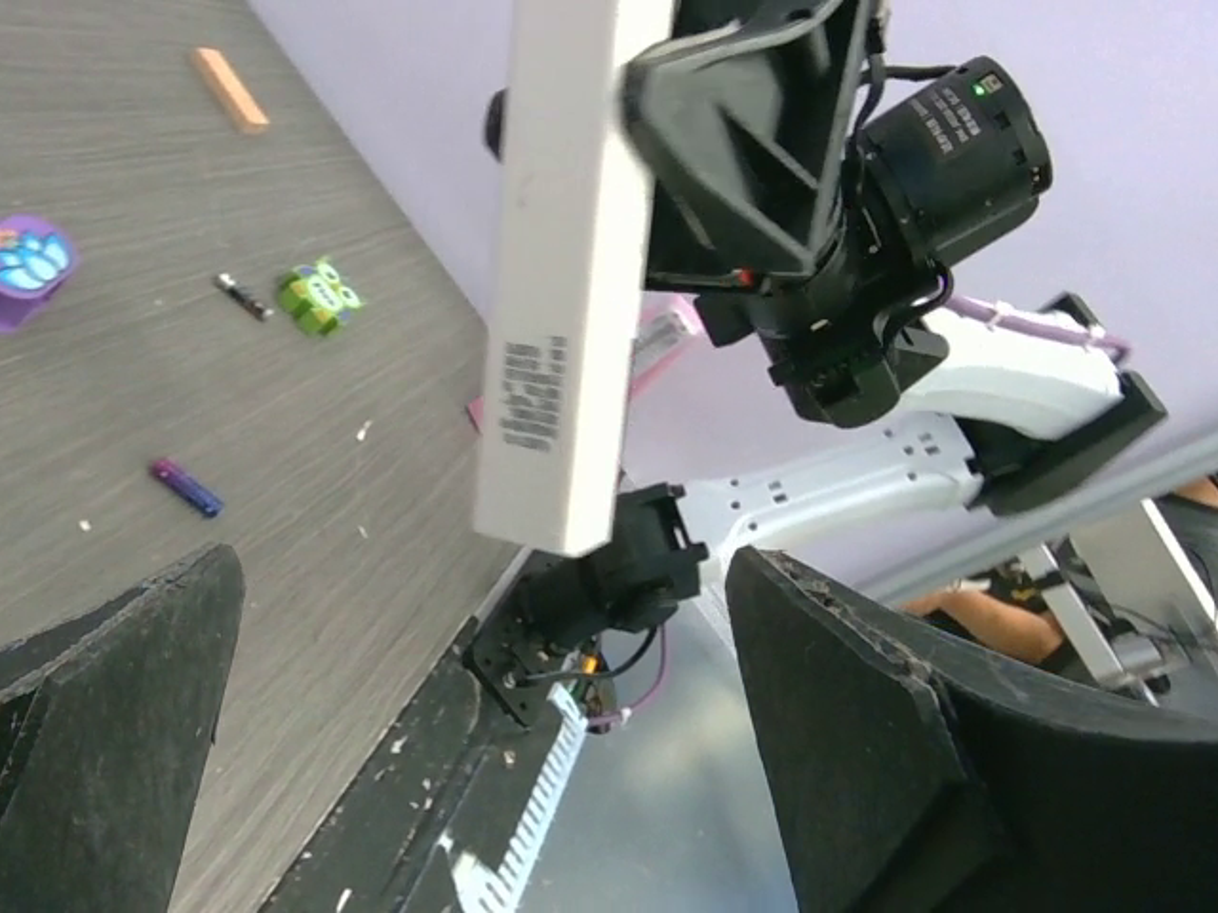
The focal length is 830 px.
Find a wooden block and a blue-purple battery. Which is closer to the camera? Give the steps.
Wooden block: at (214, 67), depth ≈ 68.1 cm
Blue-purple battery: at (168, 474), depth ≈ 44.9 cm
Comparison: 44.9 < 68.1
Answer: blue-purple battery
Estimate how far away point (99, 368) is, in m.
0.46
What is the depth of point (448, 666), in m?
0.55
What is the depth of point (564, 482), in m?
0.19
